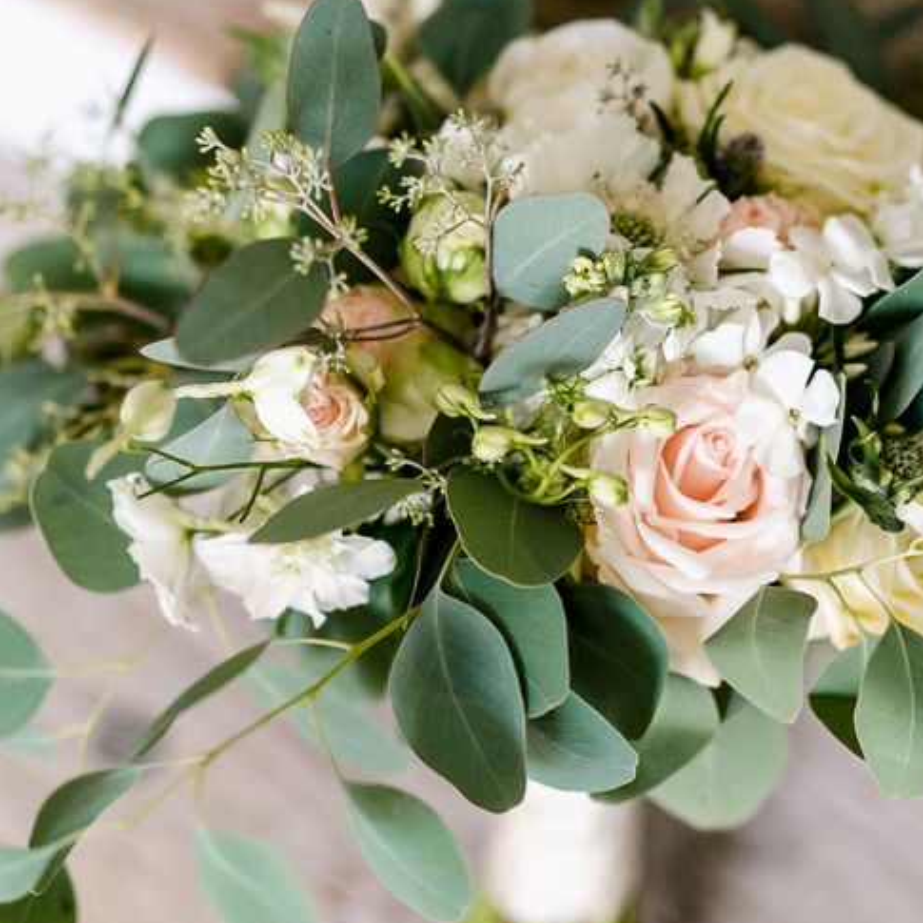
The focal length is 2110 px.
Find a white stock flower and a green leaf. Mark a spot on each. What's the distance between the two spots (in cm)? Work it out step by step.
White stock flower: pixel (295, 571), depth ~ 50.2 cm
Green leaf: pixel (461, 703), depth ~ 50.3 cm
Offset in the image plane ~ 5.0 cm
Depth offset = 50.3 - 50.2 = 0.1 cm
Straight-line distance = sqrt(offset in the image plane**2 + depth offset**2) = sqrt(5.0**2 + 0.1**2) = 5.0 cm
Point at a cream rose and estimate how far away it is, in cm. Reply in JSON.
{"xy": [701, 512], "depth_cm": 49.1}
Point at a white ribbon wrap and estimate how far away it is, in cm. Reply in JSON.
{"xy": [564, 861], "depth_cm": 69.3}
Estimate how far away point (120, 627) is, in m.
0.77
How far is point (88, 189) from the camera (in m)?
0.61
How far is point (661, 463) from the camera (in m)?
0.50
